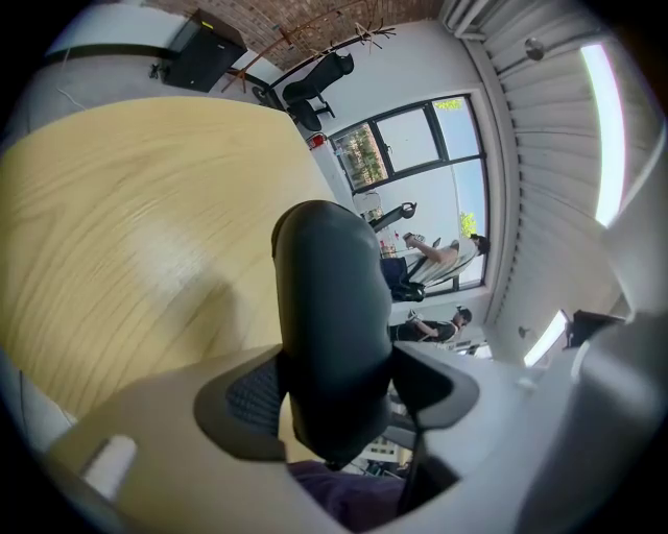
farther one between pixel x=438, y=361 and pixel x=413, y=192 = pixel x=413, y=192
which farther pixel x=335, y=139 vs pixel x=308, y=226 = pixel x=335, y=139
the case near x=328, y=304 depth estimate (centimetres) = 7.8
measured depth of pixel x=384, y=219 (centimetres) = 135.7
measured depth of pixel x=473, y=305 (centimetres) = 245.5
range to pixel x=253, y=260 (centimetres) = 15.6
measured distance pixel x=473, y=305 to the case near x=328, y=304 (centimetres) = 363.4
